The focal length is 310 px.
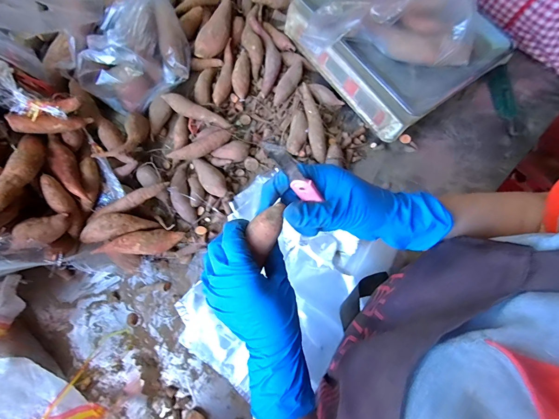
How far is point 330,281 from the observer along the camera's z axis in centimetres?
51.0

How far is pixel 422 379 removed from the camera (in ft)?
0.640

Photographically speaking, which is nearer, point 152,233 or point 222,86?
point 152,233

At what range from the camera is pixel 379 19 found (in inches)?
17.95

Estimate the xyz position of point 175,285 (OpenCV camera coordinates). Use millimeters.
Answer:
(-172, 126, 517)

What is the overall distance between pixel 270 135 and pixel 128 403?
1.628 ft

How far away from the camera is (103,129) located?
531mm

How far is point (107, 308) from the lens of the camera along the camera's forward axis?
0.510 metres

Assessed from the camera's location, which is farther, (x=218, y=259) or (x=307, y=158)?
(x=307, y=158)

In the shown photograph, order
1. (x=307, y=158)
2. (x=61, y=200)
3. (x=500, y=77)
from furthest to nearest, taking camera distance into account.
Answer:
(x=500, y=77) > (x=307, y=158) > (x=61, y=200)

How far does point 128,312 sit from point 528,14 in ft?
2.934

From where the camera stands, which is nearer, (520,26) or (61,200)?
(61,200)

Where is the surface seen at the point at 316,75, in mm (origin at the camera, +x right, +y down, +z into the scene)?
(76, -277, 640)

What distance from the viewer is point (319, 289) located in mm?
504

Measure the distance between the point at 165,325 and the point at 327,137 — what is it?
43.4cm

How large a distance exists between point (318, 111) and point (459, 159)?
0.286m

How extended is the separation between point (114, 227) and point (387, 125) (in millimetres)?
483

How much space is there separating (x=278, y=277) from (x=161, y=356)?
12.72 inches

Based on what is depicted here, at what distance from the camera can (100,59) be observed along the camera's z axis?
472mm

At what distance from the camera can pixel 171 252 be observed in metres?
0.516

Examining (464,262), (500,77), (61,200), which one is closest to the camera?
(464,262)

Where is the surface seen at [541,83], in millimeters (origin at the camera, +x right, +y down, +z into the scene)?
(550, -265, 654)

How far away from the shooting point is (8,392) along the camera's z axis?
349 mm
